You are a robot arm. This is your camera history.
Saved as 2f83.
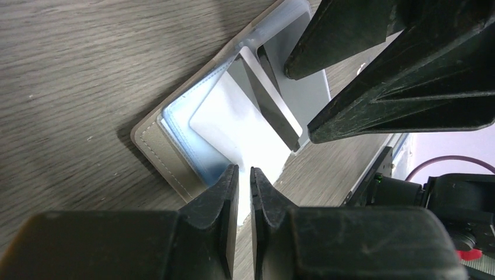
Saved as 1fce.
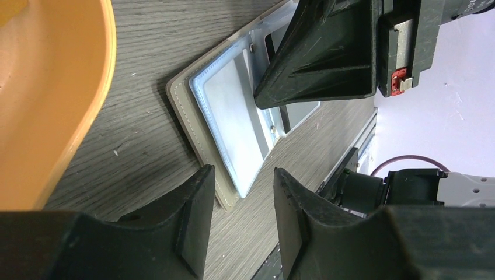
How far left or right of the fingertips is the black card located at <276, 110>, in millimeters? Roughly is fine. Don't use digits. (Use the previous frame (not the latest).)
right: twenty-one millimetres
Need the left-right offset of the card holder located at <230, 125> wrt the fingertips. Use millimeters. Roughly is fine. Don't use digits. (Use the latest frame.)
left: eight millimetres
